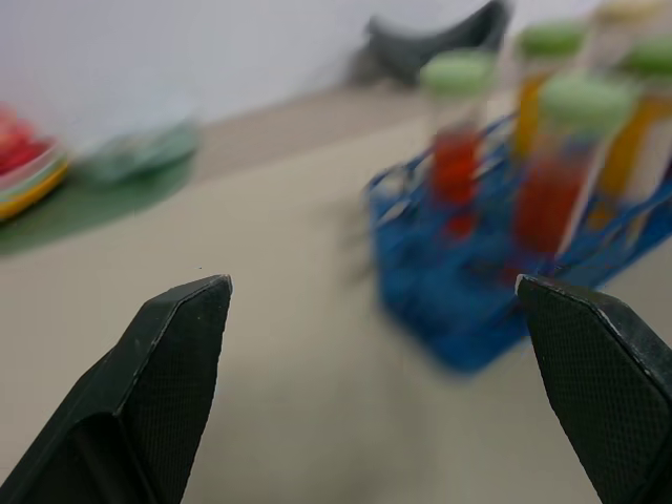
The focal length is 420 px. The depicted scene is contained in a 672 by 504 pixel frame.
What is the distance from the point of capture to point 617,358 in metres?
0.066

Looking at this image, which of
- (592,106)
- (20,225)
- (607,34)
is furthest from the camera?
(20,225)

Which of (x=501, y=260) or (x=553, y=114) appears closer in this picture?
(x=553, y=114)

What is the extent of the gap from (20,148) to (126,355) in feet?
1.792

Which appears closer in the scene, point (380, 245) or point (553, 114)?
point (553, 114)

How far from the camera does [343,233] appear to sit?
0.309 metres

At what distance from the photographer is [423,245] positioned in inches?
9.54

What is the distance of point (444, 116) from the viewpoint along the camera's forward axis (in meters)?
0.216

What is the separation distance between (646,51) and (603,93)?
0.185 ft

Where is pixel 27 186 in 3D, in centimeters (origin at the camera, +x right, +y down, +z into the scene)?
(-31.1, -6.8, 41.5)

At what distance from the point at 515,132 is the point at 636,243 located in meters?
0.097

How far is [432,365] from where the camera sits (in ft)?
0.689

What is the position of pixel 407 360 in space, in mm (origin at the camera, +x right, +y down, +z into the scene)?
(37, 56, 215)

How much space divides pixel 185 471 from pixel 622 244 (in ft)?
0.823

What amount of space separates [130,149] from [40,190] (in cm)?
10.2

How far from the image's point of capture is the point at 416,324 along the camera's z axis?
0.766 ft

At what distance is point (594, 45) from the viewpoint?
0.259m

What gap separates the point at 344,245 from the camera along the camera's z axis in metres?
0.298

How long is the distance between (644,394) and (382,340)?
0.171 metres

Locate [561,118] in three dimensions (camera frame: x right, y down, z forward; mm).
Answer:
(90, -54, 163)

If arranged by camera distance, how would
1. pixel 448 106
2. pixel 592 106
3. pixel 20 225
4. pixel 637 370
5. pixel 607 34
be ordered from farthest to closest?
1. pixel 20 225
2. pixel 607 34
3. pixel 448 106
4. pixel 592 106
5. pixel 637 370

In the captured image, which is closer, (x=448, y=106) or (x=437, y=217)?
(x=448, y=106)

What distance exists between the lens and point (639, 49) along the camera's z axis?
18.5 centimetres
